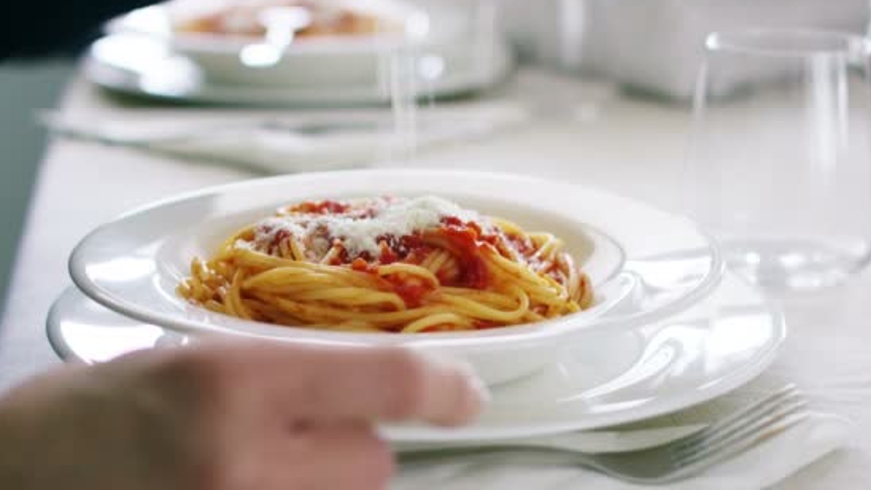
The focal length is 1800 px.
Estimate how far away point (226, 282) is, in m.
0.720
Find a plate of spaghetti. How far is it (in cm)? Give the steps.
Pixel: (399, 261)
Edge pixels: (70, 261), (719, 266)
Size in pixels = √((719 − 70)² + (266 − 261)²) = 649 px
Physical size ≈ 25.7 cm
Depth = focal length × physical size / size in pixels = 1800 × 25.7 / 649 = 71.3 cm
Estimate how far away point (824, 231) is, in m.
0.862
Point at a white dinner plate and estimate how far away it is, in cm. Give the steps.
Pixel: (563, 384)
Edge pixels: (54, 346), (766, 365)
Size in pixels = √((766 − 54)² + (365 − 346)²) = 712 px
Physical size ≈ 26.6 cm
Depth = focal length × physical size / size in pixels = 1800 × 26.6 / 712 = 67.2 cm
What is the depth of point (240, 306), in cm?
70.6
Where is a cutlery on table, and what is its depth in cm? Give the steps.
Pixel: (660, 455)
Edge pixels: (402, 462), (806, 417)
Size in pixels = √((806 − 402)² + (462 − 417)²) = 406 px
Physical size ≈ 14.2 cm
Depth = focal length × physical size / size in pixels = 1800 × 14.2 / 406 = 63.0 cm
